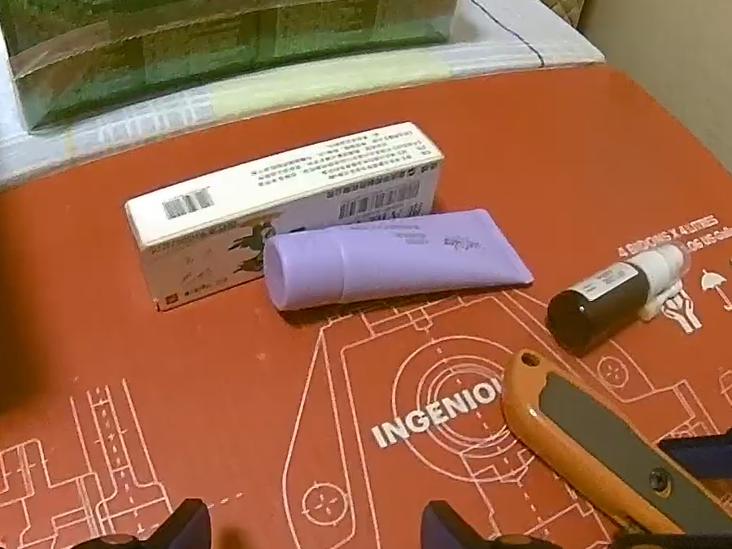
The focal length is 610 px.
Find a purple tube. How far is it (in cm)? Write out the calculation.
Location: (454, 250)
Endpoints: (392, 219), (400, 295)
Apparent span = √((400 − 392)² + (295 − 219)²) = 76 px
Actual span ≈ 3.0 cm
Distance from the camera = focal length × actual span / apparent span = 610 × 3.0 / 76 = 24.1 cm
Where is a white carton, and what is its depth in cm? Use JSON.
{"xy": [201, 231], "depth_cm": 20.9}
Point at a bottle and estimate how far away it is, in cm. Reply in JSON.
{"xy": [594, 308], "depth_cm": 22.0}
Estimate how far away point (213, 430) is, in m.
0.210
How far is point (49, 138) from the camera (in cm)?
28.0
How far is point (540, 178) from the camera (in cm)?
29.1
